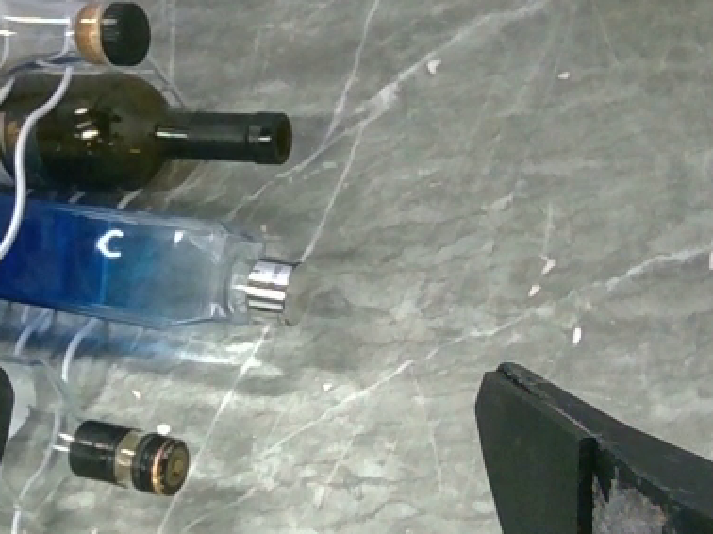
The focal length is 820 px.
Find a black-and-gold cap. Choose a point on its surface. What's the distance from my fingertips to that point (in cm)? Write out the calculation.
Where the fingertips would meet: pixel (241, 382), depth ≈ 14.9 cm
Black-and-gold cap: pixel (131, 455), depth ≈ 40.0 cm
Ahead = object depth - fingertip depth = 40.0 - 14.9 = 25.1 cm
Right of the fingertips ≈ -6.4 cm
Down from the fingertips ≈ 6.7 cm
Total distance = sqrt(ahead^2 + right^2 + down^2) = sqrt(25.1^2 + (-6.4)^2 + 6.7^2) = 26.8 cm
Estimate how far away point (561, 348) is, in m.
0.401
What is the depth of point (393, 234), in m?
0.459
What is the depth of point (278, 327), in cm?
46.2
